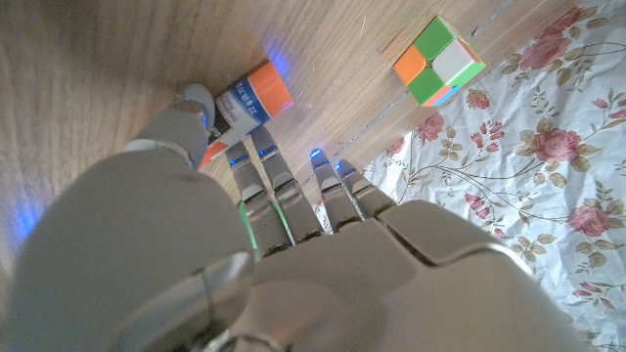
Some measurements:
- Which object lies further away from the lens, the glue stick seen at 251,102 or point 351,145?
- point 351,145
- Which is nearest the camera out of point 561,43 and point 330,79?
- point 330,79
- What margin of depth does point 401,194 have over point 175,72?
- 0.473 m
